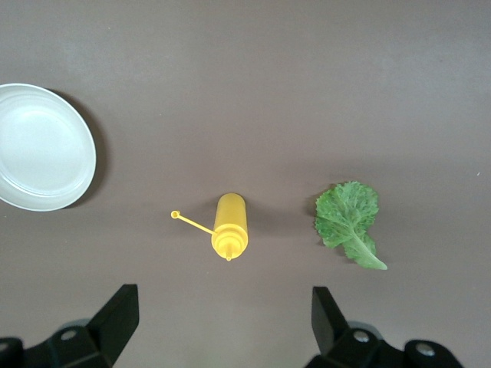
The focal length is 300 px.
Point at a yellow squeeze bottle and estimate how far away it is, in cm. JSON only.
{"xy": [230, 227], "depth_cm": 37.9}
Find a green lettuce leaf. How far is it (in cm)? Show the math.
Position in the image: (350, 218)
Edge pixels: (342, 183), (352, 259)
Size in the image = √((352 − 342)² + (259 − 183)²) = 77 px
True size ≈ 13.7 cm
Depth = focal length × true size / size in the image = 300 × 13.7 / 77 = 53.4 cm
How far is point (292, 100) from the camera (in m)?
0.469
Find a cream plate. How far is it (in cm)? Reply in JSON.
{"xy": [43, 146], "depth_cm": 47.4}
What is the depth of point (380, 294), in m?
0.571
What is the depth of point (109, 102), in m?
0.463
